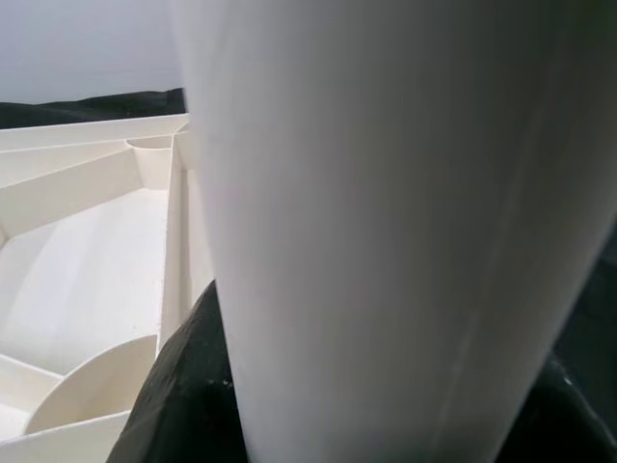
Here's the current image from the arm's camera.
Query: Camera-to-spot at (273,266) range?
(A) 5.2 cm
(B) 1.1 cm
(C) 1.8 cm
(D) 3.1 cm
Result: (A)
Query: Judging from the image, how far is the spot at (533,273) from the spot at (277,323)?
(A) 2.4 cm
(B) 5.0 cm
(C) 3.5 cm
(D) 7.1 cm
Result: (C)
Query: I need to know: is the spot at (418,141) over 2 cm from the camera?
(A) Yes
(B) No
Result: (A)
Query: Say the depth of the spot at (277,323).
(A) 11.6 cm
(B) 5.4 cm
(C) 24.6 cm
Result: (B)
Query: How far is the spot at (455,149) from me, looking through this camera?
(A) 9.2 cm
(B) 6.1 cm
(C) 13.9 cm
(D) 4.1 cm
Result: (D)
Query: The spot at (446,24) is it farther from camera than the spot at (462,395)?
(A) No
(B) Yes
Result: (A)
